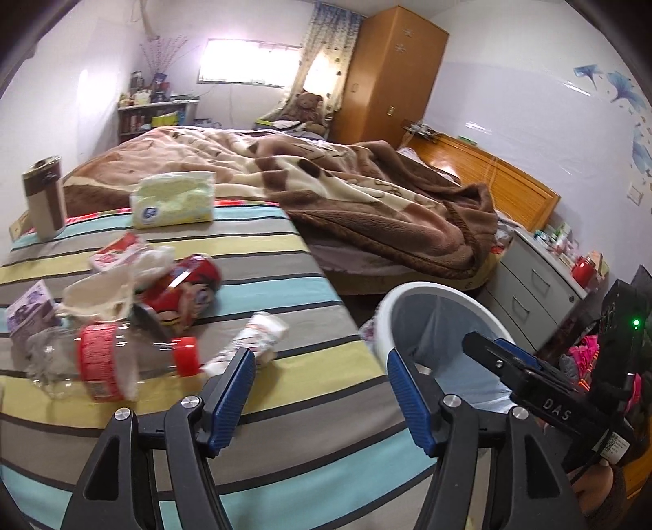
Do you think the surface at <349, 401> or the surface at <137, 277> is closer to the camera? the surface at <137, 277>
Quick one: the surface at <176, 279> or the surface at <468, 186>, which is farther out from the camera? The surface at <468, 186>.
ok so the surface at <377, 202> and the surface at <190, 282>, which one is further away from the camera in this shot The surface at <377, 202> is farther.
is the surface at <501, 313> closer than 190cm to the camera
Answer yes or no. yes
